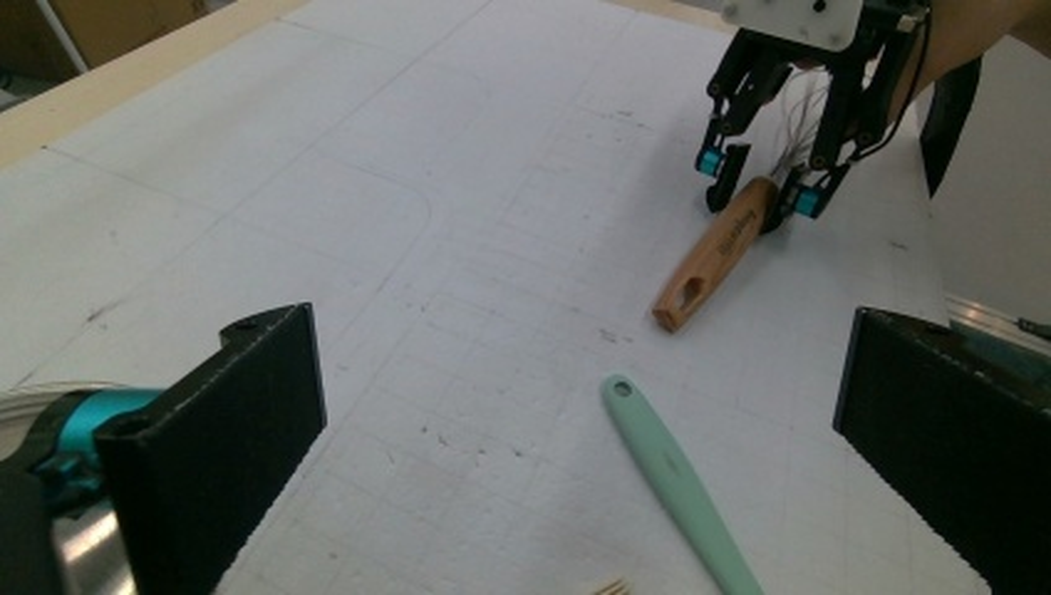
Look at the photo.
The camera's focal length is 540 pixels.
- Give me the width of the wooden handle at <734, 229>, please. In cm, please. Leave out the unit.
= 2
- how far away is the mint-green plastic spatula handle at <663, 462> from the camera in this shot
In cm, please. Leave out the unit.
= 21
